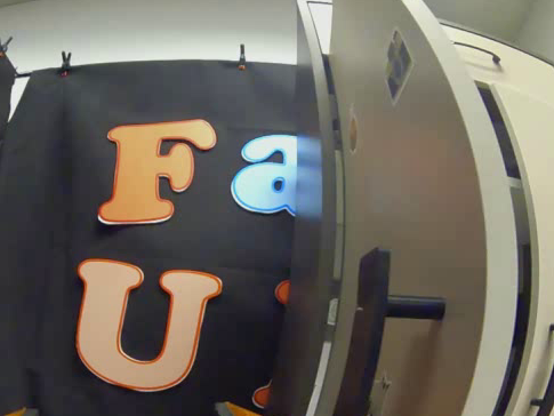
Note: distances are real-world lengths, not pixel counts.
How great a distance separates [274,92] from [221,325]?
724mm

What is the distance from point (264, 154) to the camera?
929 millimetres

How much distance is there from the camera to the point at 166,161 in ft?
2.97

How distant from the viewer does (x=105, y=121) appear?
940 mm

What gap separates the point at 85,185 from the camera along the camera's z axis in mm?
852

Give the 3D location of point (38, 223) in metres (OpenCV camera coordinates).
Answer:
(-0.590, 0.035, 0.771)

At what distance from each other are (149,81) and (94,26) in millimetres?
809

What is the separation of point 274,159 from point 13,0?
6.699 feet

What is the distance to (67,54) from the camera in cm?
104.4

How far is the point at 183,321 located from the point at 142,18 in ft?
5.08

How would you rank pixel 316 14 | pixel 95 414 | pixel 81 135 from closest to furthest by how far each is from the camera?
pixel 316 14 → pixel 95 414 → pixel 81 135

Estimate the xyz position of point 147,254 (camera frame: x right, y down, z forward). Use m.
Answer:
(-0.299, 0.123, 0.806)

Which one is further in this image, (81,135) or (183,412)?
(81,135)

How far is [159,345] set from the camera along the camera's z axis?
2.432 feet

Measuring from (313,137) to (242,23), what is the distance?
140.2 cm

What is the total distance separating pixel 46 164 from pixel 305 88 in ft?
2.36

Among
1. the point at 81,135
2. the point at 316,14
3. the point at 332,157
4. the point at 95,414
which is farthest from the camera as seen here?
the point at 81,135

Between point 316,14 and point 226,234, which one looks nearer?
point 316,14

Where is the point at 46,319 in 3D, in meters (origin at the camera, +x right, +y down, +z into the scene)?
(-0.554, 0.316, 0.729)

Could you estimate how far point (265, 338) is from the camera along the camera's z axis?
775mm

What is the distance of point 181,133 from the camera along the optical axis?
94.2 cm

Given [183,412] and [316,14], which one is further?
[183,412]

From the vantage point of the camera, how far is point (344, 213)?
15.73 inches
